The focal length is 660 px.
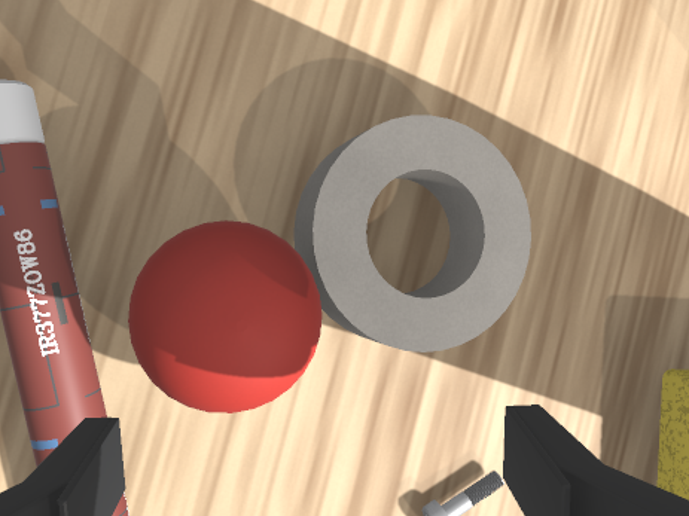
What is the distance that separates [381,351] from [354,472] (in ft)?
0.110

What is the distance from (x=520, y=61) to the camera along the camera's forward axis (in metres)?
0.194

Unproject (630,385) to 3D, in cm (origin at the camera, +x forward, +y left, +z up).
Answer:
(20.6, -8.8, -3.9)

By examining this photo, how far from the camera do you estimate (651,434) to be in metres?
0.209

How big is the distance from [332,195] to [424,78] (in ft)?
0.170

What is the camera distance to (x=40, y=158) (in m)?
0.142

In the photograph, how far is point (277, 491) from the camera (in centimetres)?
17.2

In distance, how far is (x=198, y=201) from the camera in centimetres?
16.6

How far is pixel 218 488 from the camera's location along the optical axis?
0.549 feet

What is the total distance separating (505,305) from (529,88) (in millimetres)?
67

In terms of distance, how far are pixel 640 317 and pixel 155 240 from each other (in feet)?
0.484

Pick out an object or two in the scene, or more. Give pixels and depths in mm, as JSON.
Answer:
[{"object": "marker", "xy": [37, 293], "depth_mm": 138}, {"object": "bolt", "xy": [460, 504], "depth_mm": 181}, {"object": "ball", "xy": [225, 317], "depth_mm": 126}]

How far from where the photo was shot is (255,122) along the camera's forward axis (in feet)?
0.558

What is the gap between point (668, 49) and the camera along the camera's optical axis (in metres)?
0.211

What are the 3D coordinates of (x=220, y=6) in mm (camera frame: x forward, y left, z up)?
(167, 32, 64)
